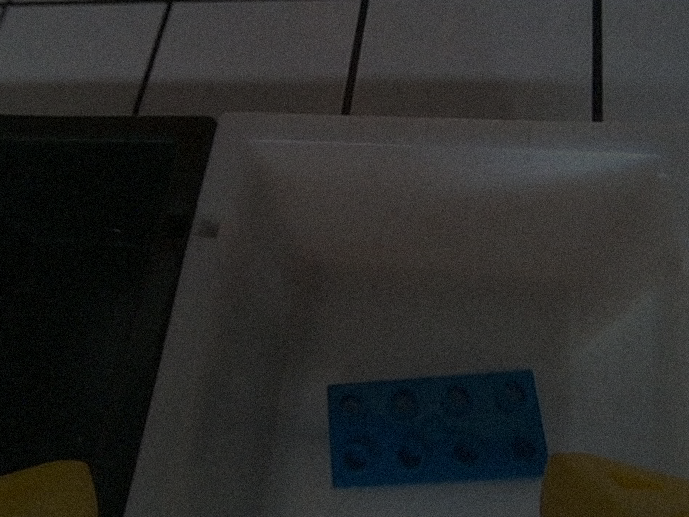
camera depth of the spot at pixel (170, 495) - 4.8 in
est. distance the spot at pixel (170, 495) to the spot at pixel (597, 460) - 3.4 in
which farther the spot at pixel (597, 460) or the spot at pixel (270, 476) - The spot at pixel (270, 476)
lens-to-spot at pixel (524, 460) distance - 6.6 in
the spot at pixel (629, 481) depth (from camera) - 3.2 in
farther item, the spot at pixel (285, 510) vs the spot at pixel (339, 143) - The spot at pixel (285, 510)
